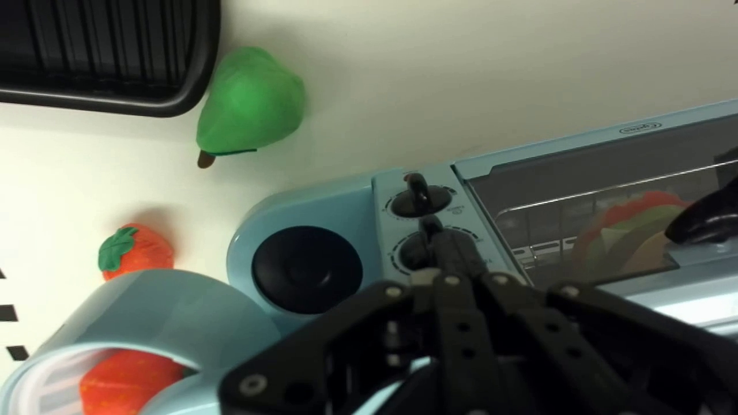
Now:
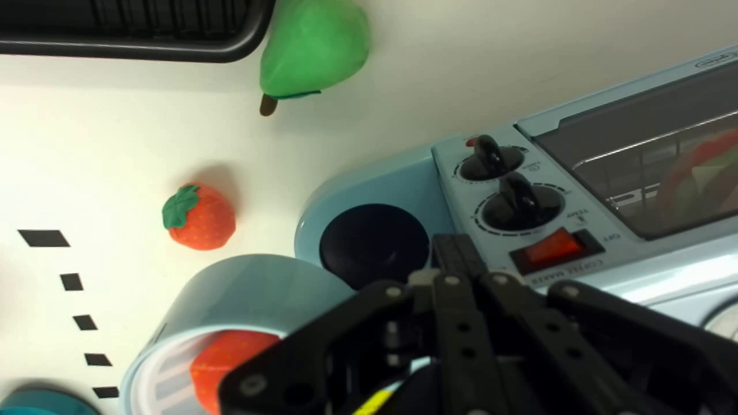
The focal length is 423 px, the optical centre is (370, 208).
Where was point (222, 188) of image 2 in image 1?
[159, 230]
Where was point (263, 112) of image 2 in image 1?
[200, 165]
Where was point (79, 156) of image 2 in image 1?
[16, 193]
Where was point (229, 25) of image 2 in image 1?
[172, 80]
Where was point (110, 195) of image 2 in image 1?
[46, 232]
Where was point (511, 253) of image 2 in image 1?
hidden
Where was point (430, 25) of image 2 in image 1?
[364, 93]
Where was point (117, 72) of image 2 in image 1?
[59, 117]
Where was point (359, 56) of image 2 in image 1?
[290, 123]
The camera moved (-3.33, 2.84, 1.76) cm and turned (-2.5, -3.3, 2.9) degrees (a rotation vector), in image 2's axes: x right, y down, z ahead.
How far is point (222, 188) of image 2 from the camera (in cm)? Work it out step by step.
Same point in image 1: (159, 230)
Lens distortion: small
Without the rotation = (159, 230) rotated by (2.5, 3.3, -2.9) degrees = (190, 221)
Disparity in y = 221 - 188 = 33 px
Pixels from centre = 221 - 208 = 13 px
Depth = (focal length · move down - pixels from centre · move ahead) / disparity = (423 · 2.84 - 13 · 1.76) / 33 = (1201.32 - 22.88) / 33 = 1178.44 / 33 = 35.7 cm
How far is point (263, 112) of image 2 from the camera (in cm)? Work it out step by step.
Same point in image 1: (200, 165)
Lens distortion: small
Without the rotation = (200, 165) rotated by (2.5, 3.3, -2.9) degrees = (225, 155)
Disparity in y = 155 - 112 = 43 px
Pixels from centre = 155 - 208 = -53 px
Depth = (focal length · move down - pixels from centre · move ahead) / disparity = (423 · 2.84 - (-53) · 1.76) / 43 = (1201.32 - (-93.28)) / 43 = 1294.6 / 43 = 30.1 cm
